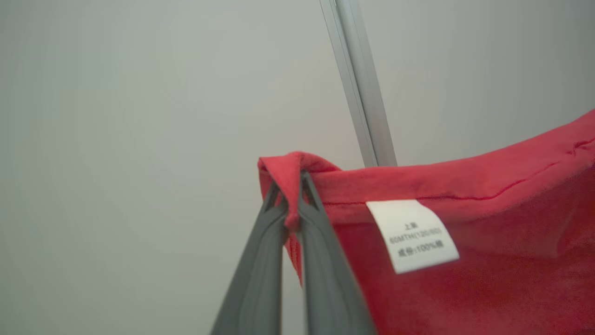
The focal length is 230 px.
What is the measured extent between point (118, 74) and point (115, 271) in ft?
1.045

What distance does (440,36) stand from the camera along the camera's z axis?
442 mm

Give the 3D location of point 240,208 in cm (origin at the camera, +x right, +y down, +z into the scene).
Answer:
(-9.8, 8.2, 39.6)

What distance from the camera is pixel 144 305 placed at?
1.250 feet

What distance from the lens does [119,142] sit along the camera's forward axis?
1.160 ft

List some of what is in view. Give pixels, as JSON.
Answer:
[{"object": "red garment", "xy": [465, 279]}, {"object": "white care label", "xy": [411, 235]}]

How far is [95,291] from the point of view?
14.22 inches

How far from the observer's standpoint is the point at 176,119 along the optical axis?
1.208 feet

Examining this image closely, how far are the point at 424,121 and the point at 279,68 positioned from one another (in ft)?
0.996

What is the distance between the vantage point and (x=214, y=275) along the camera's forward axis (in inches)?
15.74

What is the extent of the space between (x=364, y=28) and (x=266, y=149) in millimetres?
285

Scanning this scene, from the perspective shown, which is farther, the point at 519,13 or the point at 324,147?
the point at 519,13

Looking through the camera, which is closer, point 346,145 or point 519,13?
point 346,145

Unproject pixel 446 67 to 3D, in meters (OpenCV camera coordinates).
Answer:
(0.303, -0.190, 0.453)

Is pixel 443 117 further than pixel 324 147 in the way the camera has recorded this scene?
Yes

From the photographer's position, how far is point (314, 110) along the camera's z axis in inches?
16.18

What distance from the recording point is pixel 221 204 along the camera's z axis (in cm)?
39.0

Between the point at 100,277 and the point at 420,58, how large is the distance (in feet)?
2.264
